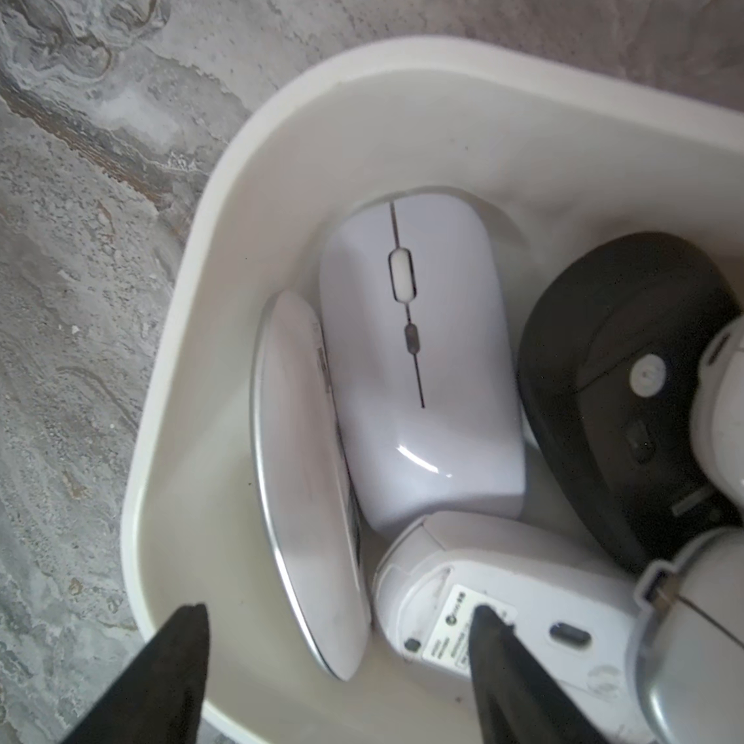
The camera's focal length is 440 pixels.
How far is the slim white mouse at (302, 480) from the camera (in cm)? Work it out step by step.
Actual span ≈ 10.1 cm
Edge pixels: (269, 304), (341, 679)
Span in pixels = √((341 - 269)² + (679 - 304)²) = 382 px
Depth = focal length · actual span / span in pixels = 440 · 10.1 / 382 = 11.6 cm
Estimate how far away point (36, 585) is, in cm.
21.1
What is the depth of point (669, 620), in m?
0.103
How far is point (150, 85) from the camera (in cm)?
16.5
